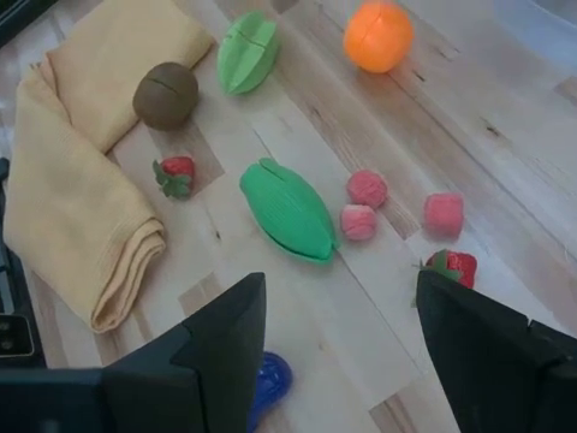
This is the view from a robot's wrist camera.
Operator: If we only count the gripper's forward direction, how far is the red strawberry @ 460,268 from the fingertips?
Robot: ~11.9 centimeters
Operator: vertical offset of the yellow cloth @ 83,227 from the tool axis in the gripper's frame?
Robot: down 7.9 centimeters
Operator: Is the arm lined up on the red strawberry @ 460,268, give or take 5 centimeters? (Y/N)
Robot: N
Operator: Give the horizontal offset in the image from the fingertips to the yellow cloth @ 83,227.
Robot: left 21.8 centimeters
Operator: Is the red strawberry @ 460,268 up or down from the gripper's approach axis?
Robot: down
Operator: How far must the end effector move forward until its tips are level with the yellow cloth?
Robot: ~24.0 centimeters
